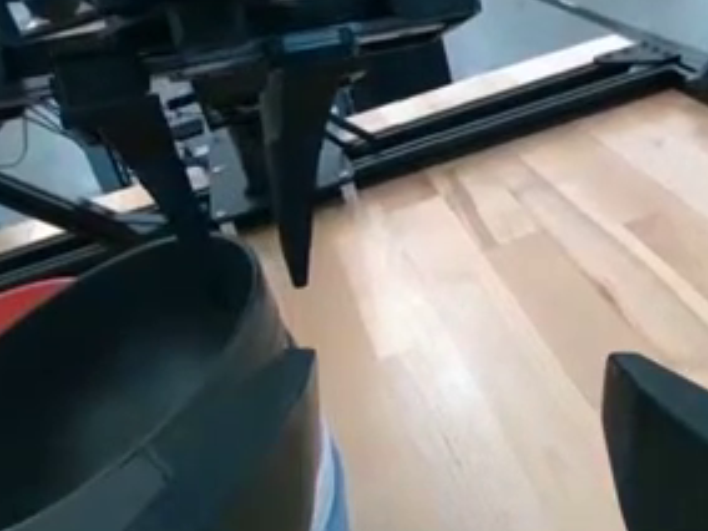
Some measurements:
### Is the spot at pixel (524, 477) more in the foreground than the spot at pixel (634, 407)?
No

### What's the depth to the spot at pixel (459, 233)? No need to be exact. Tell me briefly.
Maybe 60 centimeters.

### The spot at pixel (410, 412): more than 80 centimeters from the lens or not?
No

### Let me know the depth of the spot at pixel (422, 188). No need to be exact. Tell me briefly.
Maybe 68 centimeters.

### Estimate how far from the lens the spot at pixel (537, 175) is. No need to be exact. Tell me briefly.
Roughly 64 centimeters.

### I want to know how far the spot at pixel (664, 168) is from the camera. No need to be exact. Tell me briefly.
The spot at pixel (664, 168) sits about 60 centimeters away.

